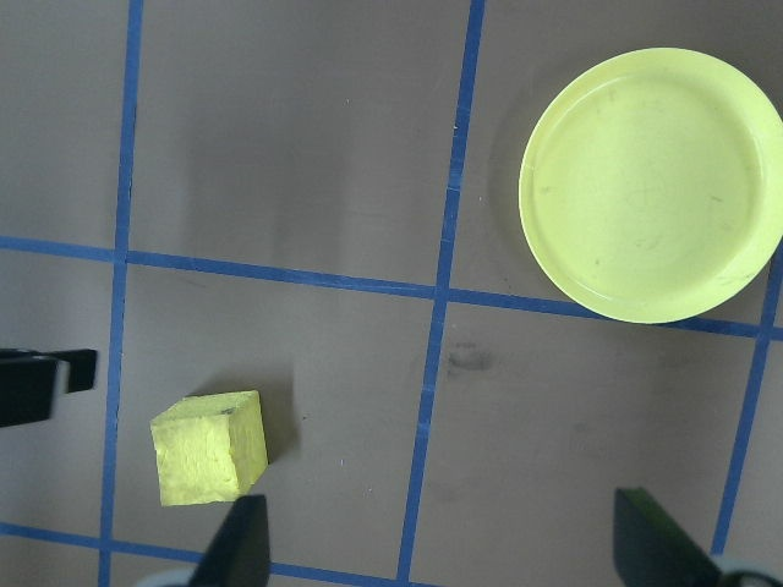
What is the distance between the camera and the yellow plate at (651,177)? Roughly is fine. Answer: 40 cm
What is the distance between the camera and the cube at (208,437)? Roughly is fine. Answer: 38 cm
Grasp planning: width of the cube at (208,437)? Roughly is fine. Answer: 8 cm
